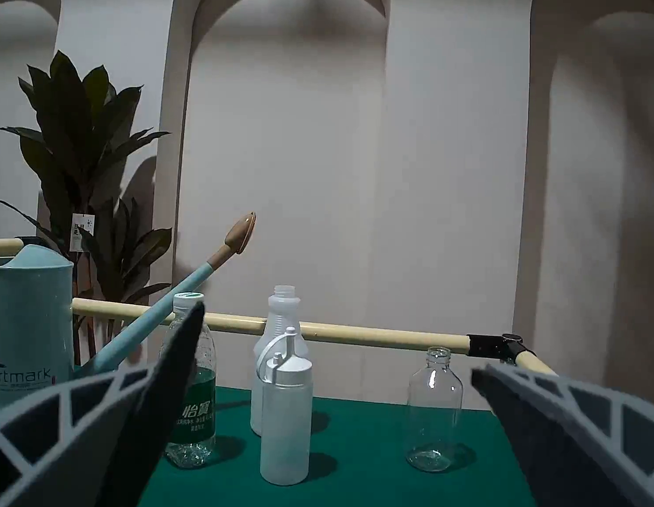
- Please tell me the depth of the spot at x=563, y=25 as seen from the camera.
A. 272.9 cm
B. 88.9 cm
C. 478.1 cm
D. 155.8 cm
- D.
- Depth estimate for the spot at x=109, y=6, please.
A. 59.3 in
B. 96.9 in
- A.
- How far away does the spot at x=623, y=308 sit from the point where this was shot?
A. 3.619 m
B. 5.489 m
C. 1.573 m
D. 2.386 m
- C.
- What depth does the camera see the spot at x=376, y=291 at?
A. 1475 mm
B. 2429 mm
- A.
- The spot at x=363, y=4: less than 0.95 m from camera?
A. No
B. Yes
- A.
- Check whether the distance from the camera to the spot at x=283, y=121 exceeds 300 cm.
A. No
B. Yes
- A.
